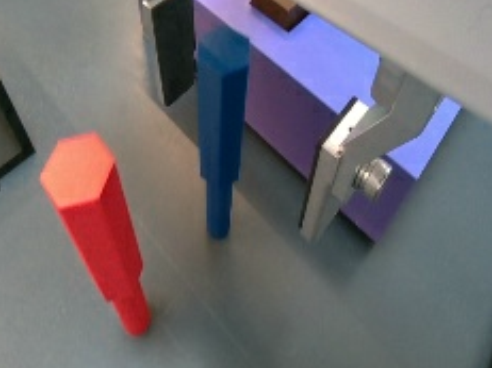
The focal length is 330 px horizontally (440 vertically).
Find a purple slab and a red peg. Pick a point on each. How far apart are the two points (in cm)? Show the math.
Purple slab: pixel (301, 79), depth ≈ 18.9 cm
Red peg: pixel (82, 177), depth ≈ 10.0 cm
Difference in the image plane ≈ 10.0 cm
Depth difference = 18.9 − 10.0 = 8.9 cm
Distance = √(difference in the image plane² + depth difference²) = √(10.0² + 8.9²) = 13.4 cm
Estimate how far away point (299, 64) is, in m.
0.194
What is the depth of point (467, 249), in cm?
21.0
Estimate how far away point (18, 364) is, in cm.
17.3
